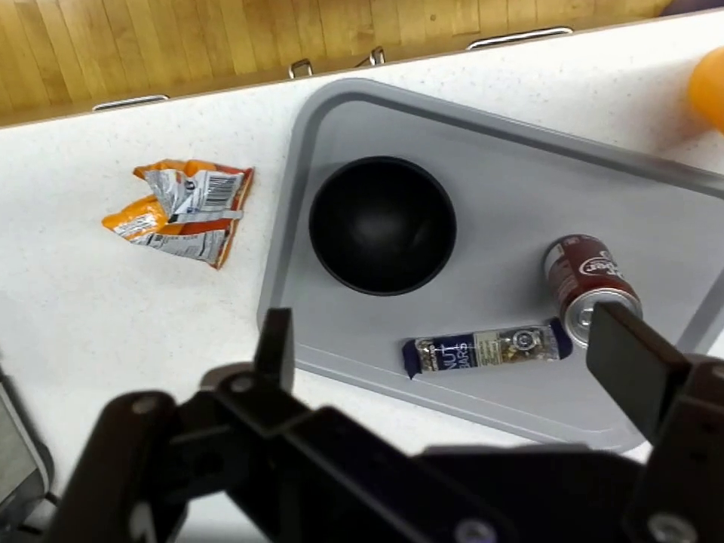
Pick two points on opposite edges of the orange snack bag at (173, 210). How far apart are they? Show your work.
Actual span ≈ 8.7 cm
Edge pixels: (162, 250), (189, 161)
Span in the image = √((189 − 162)² + (250 − 161)²) = 93 px
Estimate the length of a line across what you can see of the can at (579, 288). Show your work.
Actual span ≈ 5.2 cm
Edge pixels: (556, 301), (617, 268)
Span in the image = √((617 − 556)² + (301 − 268)²) = 69 px
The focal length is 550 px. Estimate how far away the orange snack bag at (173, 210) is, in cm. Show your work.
Distance from the camera = focal length × actual span / span in the image = 550 × 8.7 / 93 = 51.5 cm
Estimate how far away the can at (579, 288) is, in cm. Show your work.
Distance from the camera = focal length × actual span / span in the image = 550 × 5.2 / 69 = 41.4 cm
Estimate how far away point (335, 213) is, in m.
0.481
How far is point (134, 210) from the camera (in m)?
0.512
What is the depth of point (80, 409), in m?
0.704
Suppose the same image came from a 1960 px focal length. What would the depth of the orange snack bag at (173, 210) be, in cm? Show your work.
Distance from the camera = focal length × actual span / span in the image = 1960 × 8.7 / 93 = 183.4 cm
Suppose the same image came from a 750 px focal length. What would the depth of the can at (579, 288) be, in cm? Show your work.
Distance from the camera = focal length × actual span / span in the image = 750 × 5.2 / 69 = 56.5 cm
